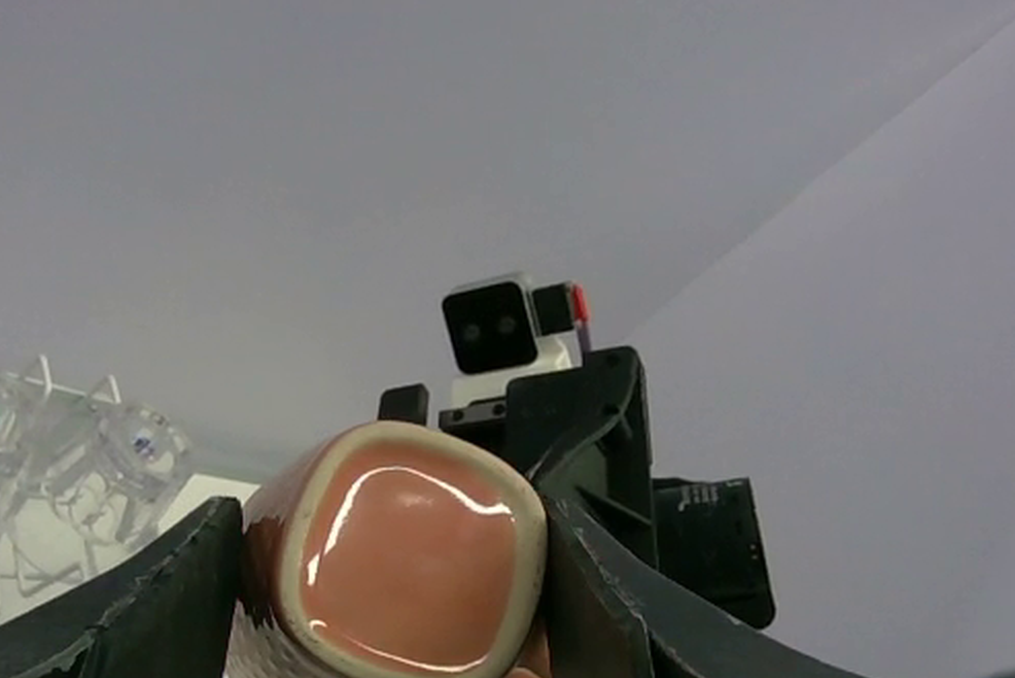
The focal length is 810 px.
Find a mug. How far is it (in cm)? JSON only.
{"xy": [398, 547], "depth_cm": 12.8}
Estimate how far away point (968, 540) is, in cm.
77.5
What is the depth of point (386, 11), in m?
0.560
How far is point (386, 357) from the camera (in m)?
0.869
